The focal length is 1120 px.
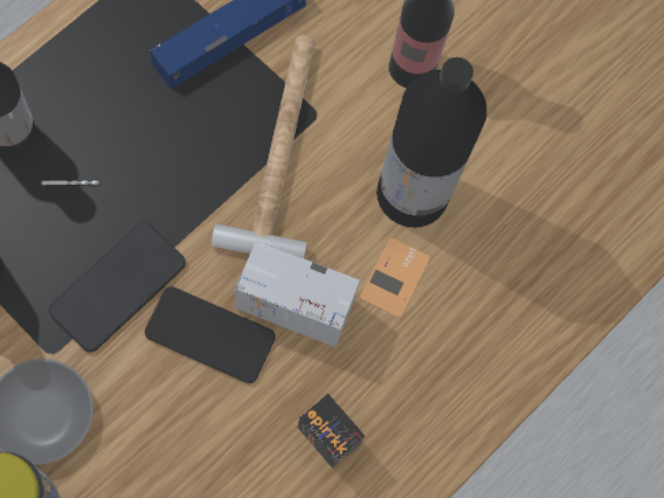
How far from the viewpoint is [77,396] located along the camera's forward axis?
4.106 feet

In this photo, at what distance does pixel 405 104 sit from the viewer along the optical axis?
3.755 feet

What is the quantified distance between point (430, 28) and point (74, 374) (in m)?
0.563

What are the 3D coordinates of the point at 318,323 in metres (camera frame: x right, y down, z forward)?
(-0.015, 0.082, 1.238)

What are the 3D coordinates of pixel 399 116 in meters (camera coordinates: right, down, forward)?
(0.069, -0.137, 1.168)

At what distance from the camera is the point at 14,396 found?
4.100 ft

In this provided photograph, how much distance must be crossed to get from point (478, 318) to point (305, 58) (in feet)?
1.265

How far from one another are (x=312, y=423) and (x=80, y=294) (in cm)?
31.5

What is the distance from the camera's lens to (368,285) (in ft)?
4.360

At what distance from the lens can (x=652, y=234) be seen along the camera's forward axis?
137.7 centimetres

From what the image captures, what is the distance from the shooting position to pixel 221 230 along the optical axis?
131.2cm

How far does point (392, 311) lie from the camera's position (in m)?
1.320

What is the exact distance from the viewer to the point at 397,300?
1.325 meters
